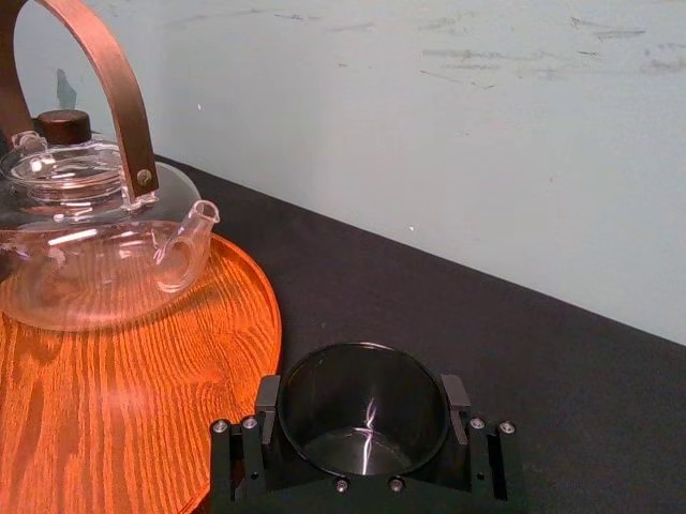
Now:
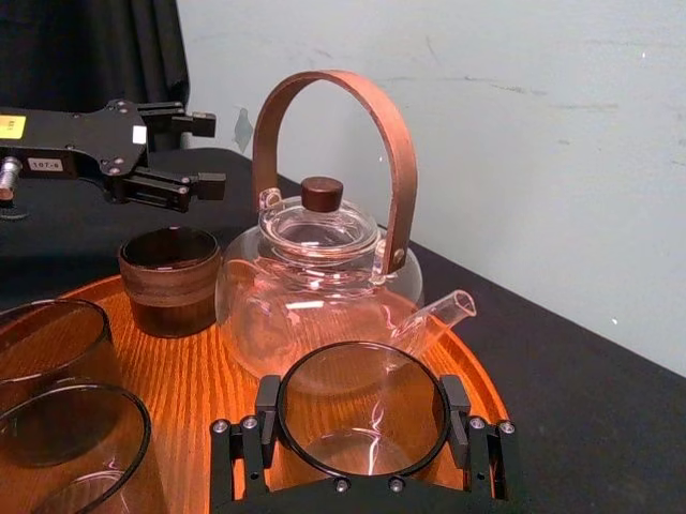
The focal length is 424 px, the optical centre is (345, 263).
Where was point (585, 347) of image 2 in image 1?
[383, 253]
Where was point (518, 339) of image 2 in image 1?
[322, 256]
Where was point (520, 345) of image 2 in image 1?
[323, 260]
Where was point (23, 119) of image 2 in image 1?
out of view
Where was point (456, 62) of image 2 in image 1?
out of view
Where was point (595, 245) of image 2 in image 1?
[383, 160]
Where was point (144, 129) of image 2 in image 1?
out of view
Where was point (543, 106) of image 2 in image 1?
[319, 31]
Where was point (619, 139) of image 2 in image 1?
[381, 56]
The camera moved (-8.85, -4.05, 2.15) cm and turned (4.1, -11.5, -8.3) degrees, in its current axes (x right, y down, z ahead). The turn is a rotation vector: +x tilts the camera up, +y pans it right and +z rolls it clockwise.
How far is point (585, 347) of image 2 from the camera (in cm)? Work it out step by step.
Match in image 1: (383, 253)
Lens distortion: small
Without the rotation = (383, 253) rotated by (-4.1, 11.5, 8.3) degrees = (470, 296)
Shift in x = 470 − 585 = -115 px
Pixels from centre = 470 − 345 = 125 px
Depth = (focal length × move right − pixels from centre × move ahead) / shift = (424 × (-8.85) − 125 × 2.15) / (-115) = (-3752.4 − 268.75) / (-115) = -4021.15 / (-115) = 35.0 cm
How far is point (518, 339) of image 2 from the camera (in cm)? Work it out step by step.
Match in image 1: (322, 256)
Lens distortion: small
Without the rotation = (322, 256) rotated by (-4.1, 11.5, 8.3) degrees = (406, 289)
Shift in x = 406 − 518 = -112 px
Pixels from centre = 406 − 345 = 61 px
Depth = (focal length × move right − pixels from centre × move ahead) / shift = (424 × (-8.85) − 61 × 2.15) / (-112) = (-3752.4 − 131.15) / (-112) = -3883.55 / (-112) = 34.7 cm
